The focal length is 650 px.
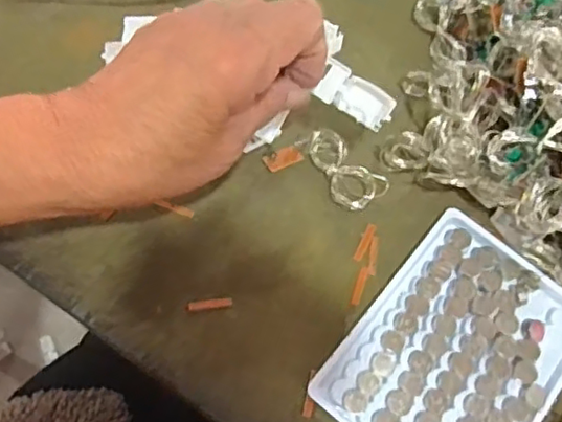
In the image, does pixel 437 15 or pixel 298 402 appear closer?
pixel 298 402

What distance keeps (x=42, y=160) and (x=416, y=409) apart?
0.204m

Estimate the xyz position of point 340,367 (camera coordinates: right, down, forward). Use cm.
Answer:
(2.9, 7.6, 32.0)

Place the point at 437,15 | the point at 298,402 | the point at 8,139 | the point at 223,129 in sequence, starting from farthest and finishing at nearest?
the point at 437,15
the point at 298,402
the point at 223,129
the point at 8,139

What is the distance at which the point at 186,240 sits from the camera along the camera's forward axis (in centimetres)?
33.9

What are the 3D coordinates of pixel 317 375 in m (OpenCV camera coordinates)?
(0.017, 0.079, 0.316)

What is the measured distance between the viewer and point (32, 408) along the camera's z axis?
0.433 metres

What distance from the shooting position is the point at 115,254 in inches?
13.04

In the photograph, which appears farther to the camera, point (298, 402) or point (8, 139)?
point (298, 402)

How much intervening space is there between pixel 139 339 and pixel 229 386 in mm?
49

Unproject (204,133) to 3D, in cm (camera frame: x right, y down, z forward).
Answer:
(-3.2, -3.2, 26.9)

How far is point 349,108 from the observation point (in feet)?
1.075

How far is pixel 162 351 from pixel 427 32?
256mm

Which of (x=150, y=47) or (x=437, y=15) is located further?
(x=437, y=15)

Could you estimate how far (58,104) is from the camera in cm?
26.8

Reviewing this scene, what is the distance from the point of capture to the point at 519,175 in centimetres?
33.6

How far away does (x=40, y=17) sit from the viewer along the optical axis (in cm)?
38.6

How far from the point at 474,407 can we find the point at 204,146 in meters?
0.179

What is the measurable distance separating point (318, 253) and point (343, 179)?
45mm

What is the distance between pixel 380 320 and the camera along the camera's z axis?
33.3cm

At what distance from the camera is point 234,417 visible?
30.8cm

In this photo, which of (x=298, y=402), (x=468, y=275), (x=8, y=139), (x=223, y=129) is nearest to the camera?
(x=8, y=139)

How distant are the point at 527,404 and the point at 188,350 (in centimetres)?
16.5
